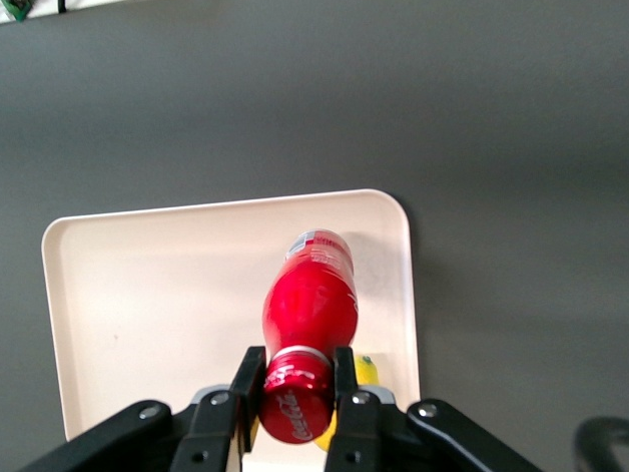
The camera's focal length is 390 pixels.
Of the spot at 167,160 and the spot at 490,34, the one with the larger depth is the spot at 167,160.
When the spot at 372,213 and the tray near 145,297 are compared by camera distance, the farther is the tray near 145,297.
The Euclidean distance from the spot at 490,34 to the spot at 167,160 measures 30.2 centimeters.
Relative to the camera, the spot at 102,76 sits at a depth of 38.2 centimeters.
